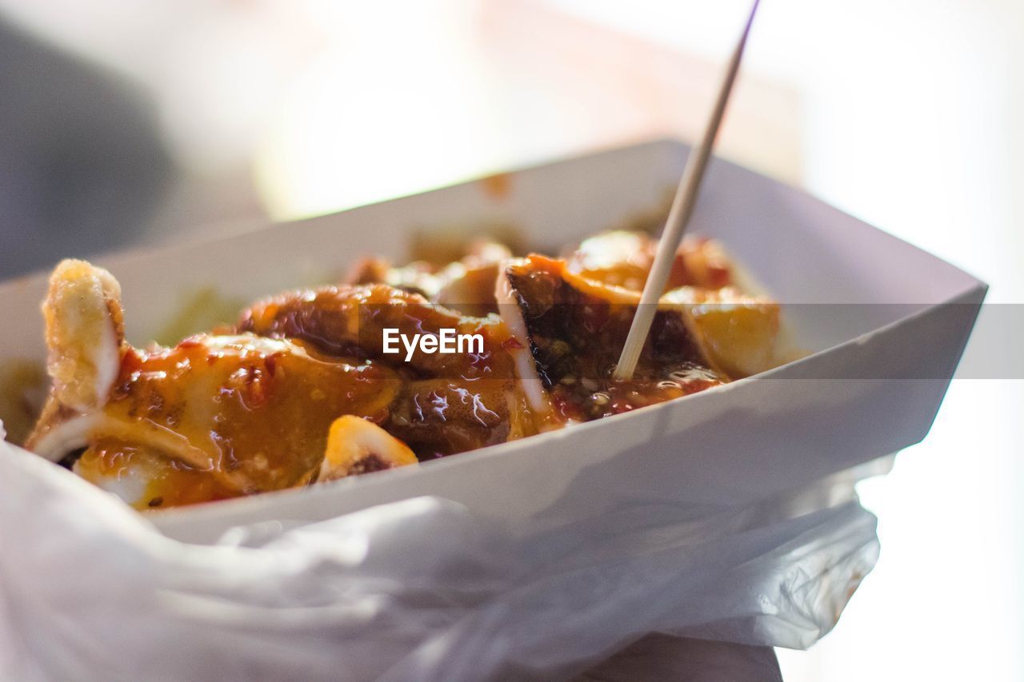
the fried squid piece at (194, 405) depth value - 17.7 centimetres
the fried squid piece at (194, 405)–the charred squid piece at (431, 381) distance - 3.7 centimetres
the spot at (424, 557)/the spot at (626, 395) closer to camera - the spot at (424, 557)
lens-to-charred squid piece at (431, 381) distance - 18.6 centimetres
